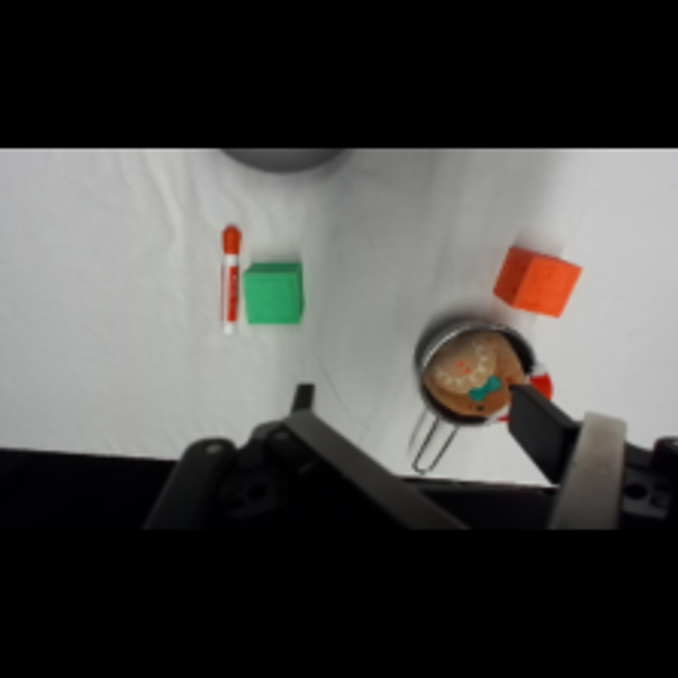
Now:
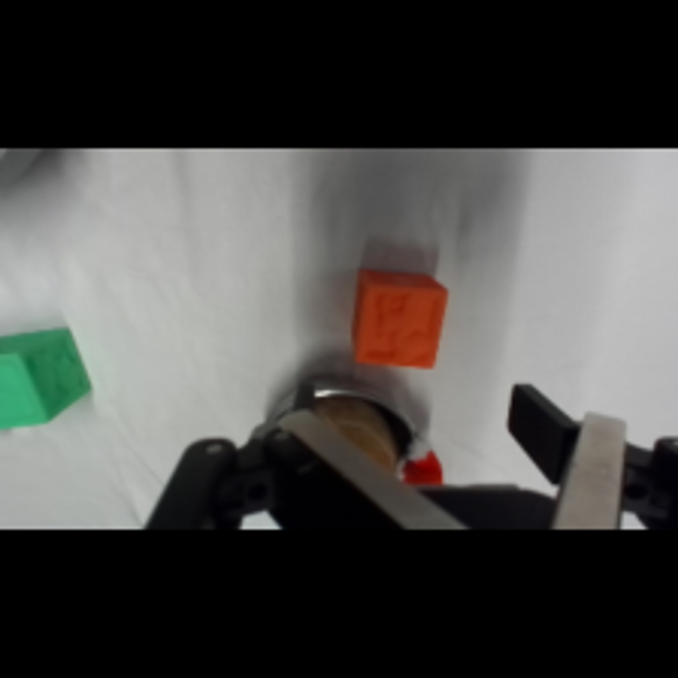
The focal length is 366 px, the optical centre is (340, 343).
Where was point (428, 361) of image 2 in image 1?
[557, 312]
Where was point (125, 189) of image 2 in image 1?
[371, 173]
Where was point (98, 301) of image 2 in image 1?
[328, 246]
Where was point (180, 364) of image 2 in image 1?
[369, 297]
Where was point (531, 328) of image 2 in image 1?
[610, 302]
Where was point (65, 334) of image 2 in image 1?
[302, 266]
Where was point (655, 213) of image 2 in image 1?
out of view
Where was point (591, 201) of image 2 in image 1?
[670, 221]
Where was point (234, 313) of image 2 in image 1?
[417, 266]
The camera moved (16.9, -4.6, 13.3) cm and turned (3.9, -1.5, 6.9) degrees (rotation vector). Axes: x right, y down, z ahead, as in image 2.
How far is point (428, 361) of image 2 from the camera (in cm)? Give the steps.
Same point in image 1: (557, 312)
Lens distortion: small
Corrected for the turn = (557, 312) rotated by (-3.9, 1.5, -6.9) degrees = (565, 310)
Parallax in x = 565 - 428 = 137 px
Pixels from centre = 565 - 340 = 225 px
Depth = (focal length * move right - pixels from centre * move ahead) / parallax = (366 * 16.9 - 225 * 13.3) / 137 = (6185.4 - 2992.5) / 137 = 3192.9 / 137 = 23.3 cm
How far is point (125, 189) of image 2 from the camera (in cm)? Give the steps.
Same point in image 1: (371, 173)
Lens distortion: small
Corrected for the turn = (371, 173) rotated by (-3.9, 1.5, -6.9) degrees = (361, 199)
Parallax in x = 361 - 125 = 236 px
Pixels from centre = 361 - 340 = 21 px
Depth = (focal length * move right - pixels from centre * move ahead) / parallax = (366 * 16.9 - 21 * 13.3) / 236 = (6185.4 - 279.3) / 236 = 5906.1 / 236 = 25.0 cm
